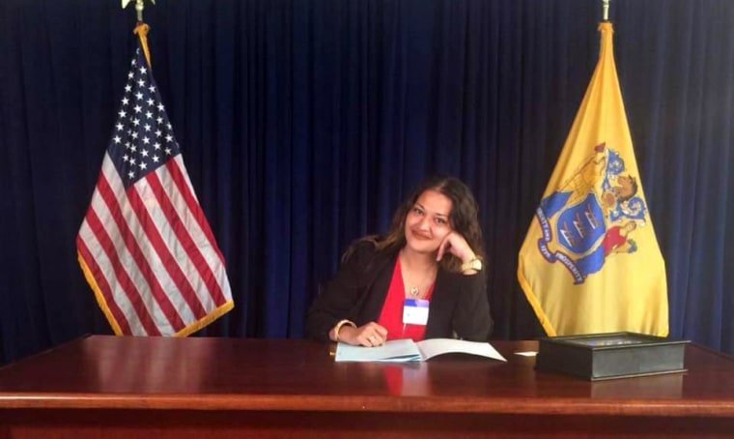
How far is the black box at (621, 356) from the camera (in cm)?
143.4
